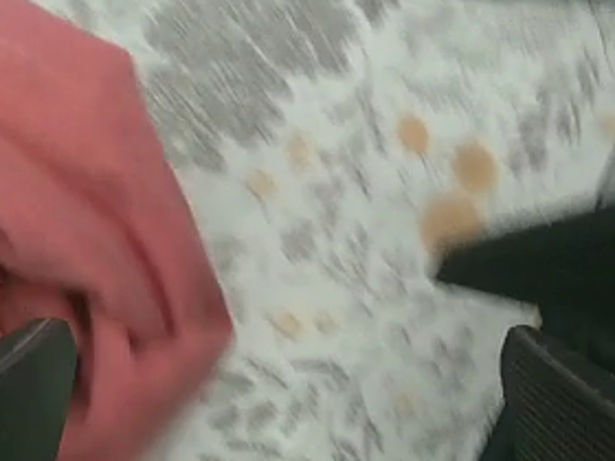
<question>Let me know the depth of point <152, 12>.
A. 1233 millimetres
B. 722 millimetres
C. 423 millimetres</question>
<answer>C</answer>
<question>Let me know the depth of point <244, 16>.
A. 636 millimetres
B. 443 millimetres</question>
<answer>B</answer>
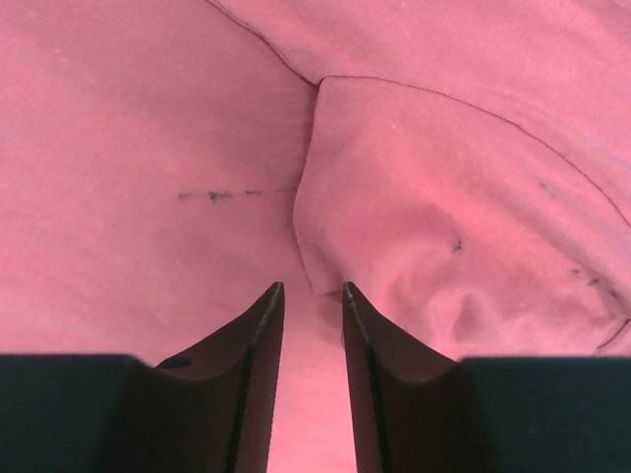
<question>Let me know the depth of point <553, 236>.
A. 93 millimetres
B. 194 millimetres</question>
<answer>B</answer>
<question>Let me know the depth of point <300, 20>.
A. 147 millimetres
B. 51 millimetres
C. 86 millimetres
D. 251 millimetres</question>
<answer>A</answer>
